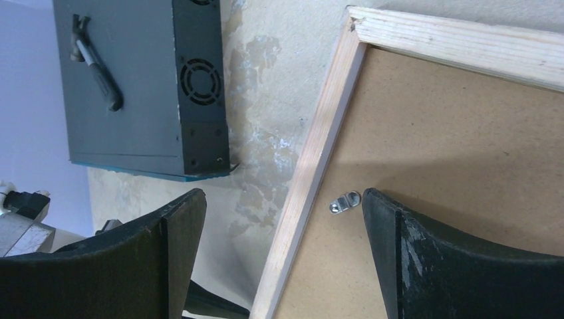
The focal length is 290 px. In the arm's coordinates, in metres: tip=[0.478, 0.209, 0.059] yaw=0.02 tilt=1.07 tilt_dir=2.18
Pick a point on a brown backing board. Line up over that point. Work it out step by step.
Brown backing board: at (449, 139)
Going straight down, the gripper lands at: (333, 185)
Error right in the picture ≈ 0.064 m
Error up in the picture ≈ 0.028 m
Picture right, in the arm's axes = (cos(yaw), sin(yaw)) = (cos(0.02), sin(0.02)) = (1.000, 0.020)
Picture up, in the arm's axes = (-sin(yaw), cos(yaw)) = (-0.020, 1.000)
Move = error right × picture right + error up × picture up = 0.064 × (1.000, 0.020) + 0.028 × (-0.020, 1.000) = (0.063, 0.029) m
New position = tip + move = (0.478, 0.209) + (0.063, 0.029) = (0.541, 0.238) m
Distance to move = √(0.063² + 0.029²) = 0.069 m
Lined up before the move (within 0.02 m)? 0.069 ≥ 0.02, so no
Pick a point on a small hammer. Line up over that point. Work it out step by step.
Small hammer: at (81, 54)
Going straight down, the gripper lands at: (333, 185)
Error right in the picture ≈ -0.353 m
Error up in the picture ≈ 0.140 m
Picture right, in the arm's axes = (cos(yaw), sin(yaw)) = (cos(0.02), sin(0.02)) = (1.000, 0.020)
Picture up, in the arm's axes = (-sin(yaw), cos(yaw)) = (-0.020, 1.000)
Move = error right × picture right + error up × picture up = -0.353 × (1.000, 0.020) + 0.140 × (-0.020, 1.000) = (-0.356, 0.133) m
New position = tip + move = (0.478, 0.209) + (-0.356, 0.133) = (0.122, 0.342) m
Distance to move = √((-0.356)² + 0.133²) = 0.380 m
Lined up before the move (within 0.02 m)? 0.380 ≥ 0.02, so no
